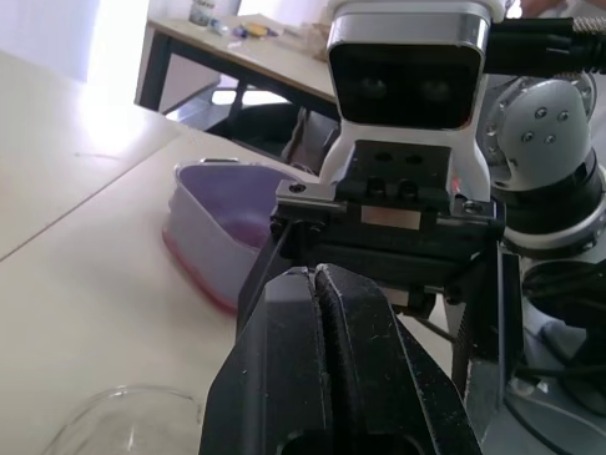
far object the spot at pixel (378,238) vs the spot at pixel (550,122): the spot at pixel (550,122)
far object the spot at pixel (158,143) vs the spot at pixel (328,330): the spot at pixel (158,143)
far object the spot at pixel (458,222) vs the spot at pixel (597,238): the spot at pixel (597,238)
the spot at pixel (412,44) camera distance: 127 mm
